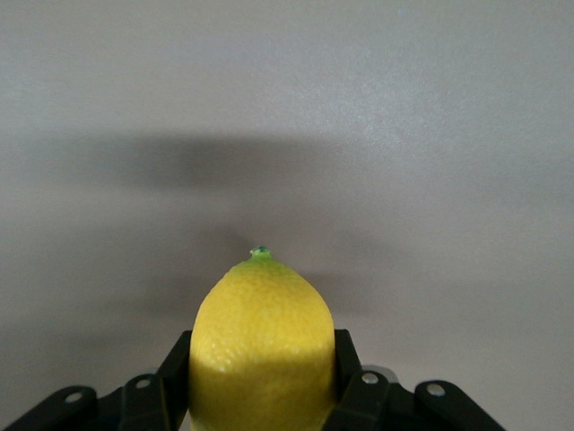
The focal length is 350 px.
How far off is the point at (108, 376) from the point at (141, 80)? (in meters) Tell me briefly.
Approximately 0.188m.

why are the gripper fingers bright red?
they aren't red, the gripper fingers are black.

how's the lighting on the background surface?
fairly dim, with soft blurry shadows

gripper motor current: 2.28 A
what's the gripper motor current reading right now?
the gripper motor current is 2.28 A.

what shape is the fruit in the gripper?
it's a rounded oval that narrows to a nub at the top.

